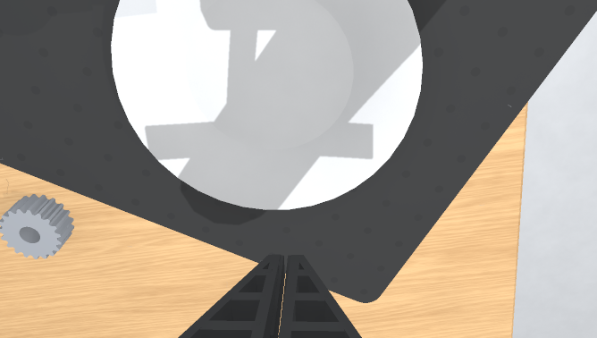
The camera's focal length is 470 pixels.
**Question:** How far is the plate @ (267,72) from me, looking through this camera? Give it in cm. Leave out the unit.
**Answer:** 30

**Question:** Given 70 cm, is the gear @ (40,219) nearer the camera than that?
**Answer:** yes

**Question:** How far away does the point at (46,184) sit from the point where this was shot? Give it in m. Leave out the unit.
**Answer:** 0.35

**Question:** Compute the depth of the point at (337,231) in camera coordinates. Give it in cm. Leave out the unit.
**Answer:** 36

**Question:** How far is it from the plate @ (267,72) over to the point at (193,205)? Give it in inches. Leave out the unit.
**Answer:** 5

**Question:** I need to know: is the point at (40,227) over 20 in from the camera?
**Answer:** no

